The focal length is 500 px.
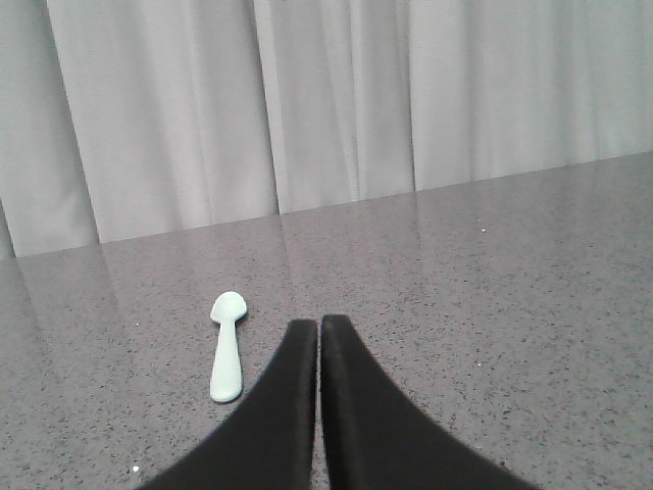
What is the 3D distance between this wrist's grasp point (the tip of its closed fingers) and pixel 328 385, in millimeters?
23

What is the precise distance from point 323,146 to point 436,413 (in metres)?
0.550

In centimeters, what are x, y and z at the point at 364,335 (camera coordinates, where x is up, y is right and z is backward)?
(-8.9, 3.9, -40.9)

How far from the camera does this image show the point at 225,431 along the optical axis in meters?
0.073

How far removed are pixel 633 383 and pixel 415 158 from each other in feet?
1.825

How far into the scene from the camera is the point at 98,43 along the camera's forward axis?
0.702m

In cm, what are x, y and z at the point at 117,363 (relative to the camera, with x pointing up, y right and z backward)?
(-11.3, -16.1, -41.5)

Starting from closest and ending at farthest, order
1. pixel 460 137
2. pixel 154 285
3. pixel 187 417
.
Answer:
pixel 187 417
pixel 154 285
pixel 460 137

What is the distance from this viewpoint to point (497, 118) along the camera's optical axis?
850 millimetres

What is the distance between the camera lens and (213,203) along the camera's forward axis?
2.588 ft

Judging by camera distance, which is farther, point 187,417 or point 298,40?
point 298,40

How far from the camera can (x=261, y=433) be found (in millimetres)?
72

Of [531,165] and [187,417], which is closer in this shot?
[187,417]

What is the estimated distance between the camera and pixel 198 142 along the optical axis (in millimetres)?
763

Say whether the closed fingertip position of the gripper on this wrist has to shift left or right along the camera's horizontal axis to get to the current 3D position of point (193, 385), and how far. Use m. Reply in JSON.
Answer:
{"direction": "left", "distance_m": 0.090}

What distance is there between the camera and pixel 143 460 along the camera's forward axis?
302 mm

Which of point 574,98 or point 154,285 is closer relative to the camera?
point 154,285

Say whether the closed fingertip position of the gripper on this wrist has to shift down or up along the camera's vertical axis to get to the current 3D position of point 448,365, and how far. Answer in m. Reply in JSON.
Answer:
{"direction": "down", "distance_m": 0.068}

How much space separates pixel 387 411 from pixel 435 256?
487 millimetres

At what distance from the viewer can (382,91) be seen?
0.790 metres

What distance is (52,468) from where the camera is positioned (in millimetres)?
306

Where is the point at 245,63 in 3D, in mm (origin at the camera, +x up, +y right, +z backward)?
(236, -104, -745)

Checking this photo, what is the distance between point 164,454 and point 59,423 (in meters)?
0.095

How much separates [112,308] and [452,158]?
1.862ft

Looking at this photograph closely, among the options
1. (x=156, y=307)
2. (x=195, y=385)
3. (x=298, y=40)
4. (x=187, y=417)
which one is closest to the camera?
(x=187, y=417)

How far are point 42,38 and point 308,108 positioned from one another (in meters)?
0.378

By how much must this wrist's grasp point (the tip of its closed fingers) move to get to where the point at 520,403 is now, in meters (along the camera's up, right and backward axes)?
(-0.078, 0.123, -0.188)
